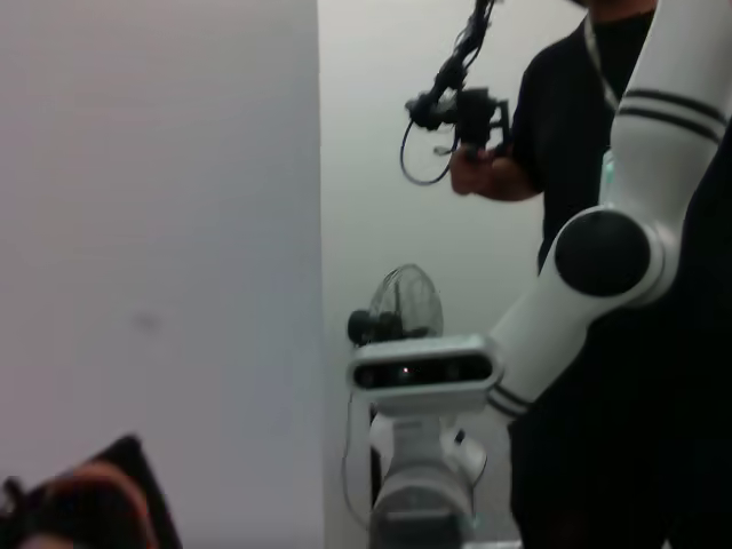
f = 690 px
(1) Check whether the distance from the camera to pixel <299, 519> exceeds 60 centimetres.
Solution: yep
(2) What's the z-distance of pixel <248, 412> from the camera? Don't use digits.
Solution: eighty-one centimetres
(3) Quick one: depth of pixel <47, 276>? Don't use digits.
Solution: eighty-two centimetres
(4) How far is pixel <415, 299> to pixel <248, 412>? Don't use digits.
Solution: one hundred eighty-nine centimetres
(5) Calculate the distance from pixel <398, 166> to pixel <368, 245>. Don't use digits.
Solution: thirty-three centimetres
(6) How far off is pixel <398, 166> from whoever took this picture? Don't use digits.
Solution: two hundred seventy-two centimetres
(7) How far is pixel <368, 245> from where the picture was taken? Don't use digits.
Solution: two hundred sixty-nine centimetres
(8) Estimate how far pixel <299, 519> lies from pixel <47, 276> in the physical scene. Don't use digits.
Solution: forty-one centimetres
